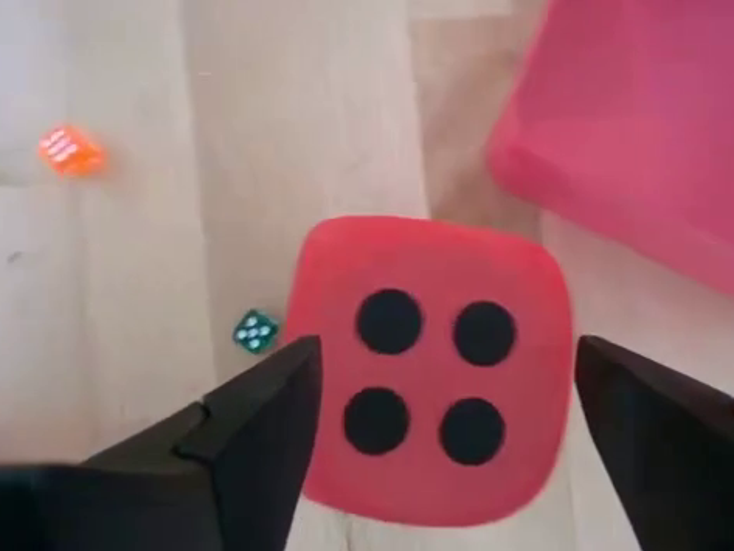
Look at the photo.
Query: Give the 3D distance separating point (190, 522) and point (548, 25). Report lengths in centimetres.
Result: About 22.7 centimetres.
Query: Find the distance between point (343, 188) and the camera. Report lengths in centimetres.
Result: Close to 20.8 centimetres.
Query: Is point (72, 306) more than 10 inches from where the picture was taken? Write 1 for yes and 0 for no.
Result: 0
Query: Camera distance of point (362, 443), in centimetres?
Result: Roughly 11.8 centimetres.
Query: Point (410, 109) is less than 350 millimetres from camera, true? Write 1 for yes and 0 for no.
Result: 1
